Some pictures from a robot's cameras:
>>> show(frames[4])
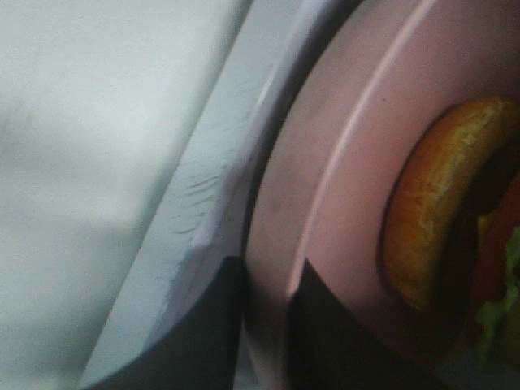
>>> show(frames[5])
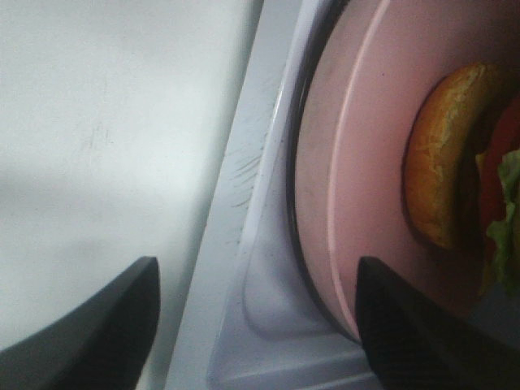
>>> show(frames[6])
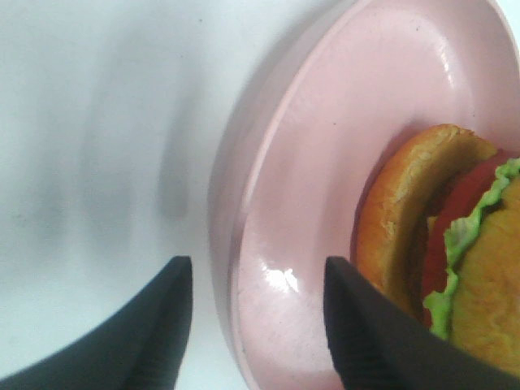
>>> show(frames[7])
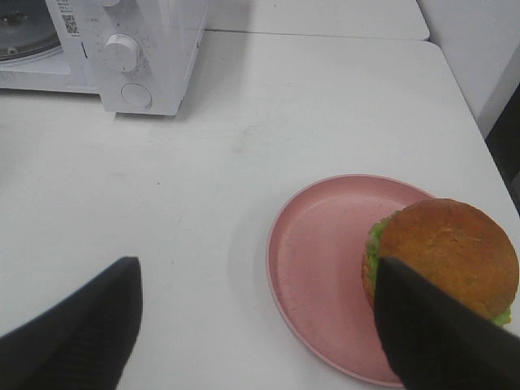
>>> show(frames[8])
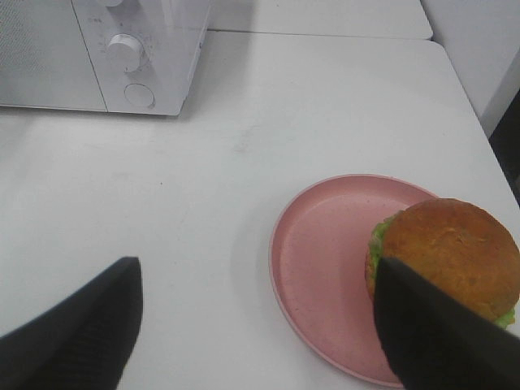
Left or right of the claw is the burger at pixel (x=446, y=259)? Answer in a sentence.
Relative to the end effector, the burger at pixel (x=446, y=259) falls on the right.

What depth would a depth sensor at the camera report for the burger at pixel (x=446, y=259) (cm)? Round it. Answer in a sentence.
The z-distance from the camera to the burger at pixel (x=446, y=259) is 27 cm.

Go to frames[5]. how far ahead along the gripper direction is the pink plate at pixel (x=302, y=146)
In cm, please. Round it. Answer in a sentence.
Along where the gripper points, the separation between its tips and the pink plate at pixel (x=302, y=146) is 4 cm.

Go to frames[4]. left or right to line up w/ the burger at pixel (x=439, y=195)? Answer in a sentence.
Relative to my fingers, the burger at pixel (x=439, y=195) is on my right.

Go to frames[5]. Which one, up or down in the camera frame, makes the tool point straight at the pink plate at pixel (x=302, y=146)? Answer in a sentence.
For the fingers to point right at the pink plate at pixel (x=302, y=146), the wrist-cam view says move up.

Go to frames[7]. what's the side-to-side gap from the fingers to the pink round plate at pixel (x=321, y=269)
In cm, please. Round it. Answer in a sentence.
The lateral move that lines the hand up with the pink round plate at pixel (x=321, y=269) is 6 cm to the right.

